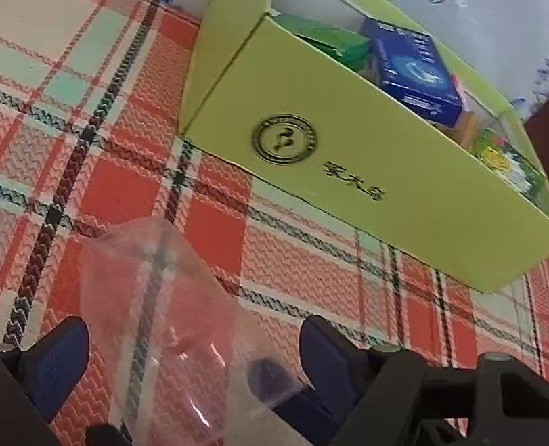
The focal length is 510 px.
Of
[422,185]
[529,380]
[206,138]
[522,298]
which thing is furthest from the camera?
[522,298]

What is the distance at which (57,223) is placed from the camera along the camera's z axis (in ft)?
0.644

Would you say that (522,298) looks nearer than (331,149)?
No

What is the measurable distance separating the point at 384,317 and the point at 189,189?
0.448 ft

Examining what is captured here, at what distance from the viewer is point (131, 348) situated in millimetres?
188

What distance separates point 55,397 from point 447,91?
0.282 m

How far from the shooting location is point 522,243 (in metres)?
0.328

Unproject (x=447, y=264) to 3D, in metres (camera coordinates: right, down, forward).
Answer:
(0.126, 0.030, 0.349)

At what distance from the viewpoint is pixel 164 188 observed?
0.241m

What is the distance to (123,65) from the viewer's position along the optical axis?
0.272 metres

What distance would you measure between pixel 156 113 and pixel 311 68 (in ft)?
0.302

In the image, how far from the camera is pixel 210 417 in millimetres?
193

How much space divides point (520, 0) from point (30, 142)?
1.257 feet

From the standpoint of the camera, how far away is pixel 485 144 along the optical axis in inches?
13.81

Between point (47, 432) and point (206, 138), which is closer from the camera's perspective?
point (47, 432)

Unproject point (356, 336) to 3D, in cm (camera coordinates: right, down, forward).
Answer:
(4.6, 6.2, 26.8)

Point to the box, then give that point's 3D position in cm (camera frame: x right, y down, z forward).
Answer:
(371,178), at (5.6, -2.5, 28.5)

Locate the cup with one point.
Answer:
(164, 333)

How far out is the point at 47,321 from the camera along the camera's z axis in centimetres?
17.2
